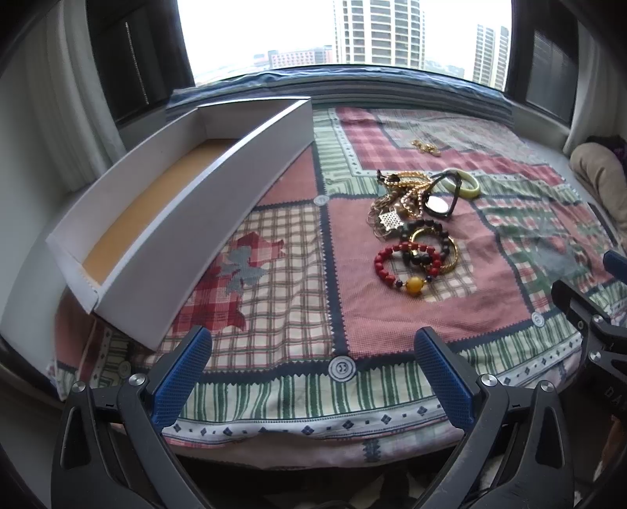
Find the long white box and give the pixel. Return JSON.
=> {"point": [188, 211]}
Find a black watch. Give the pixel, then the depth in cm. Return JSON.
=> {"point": [440, 201], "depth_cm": 31.5}
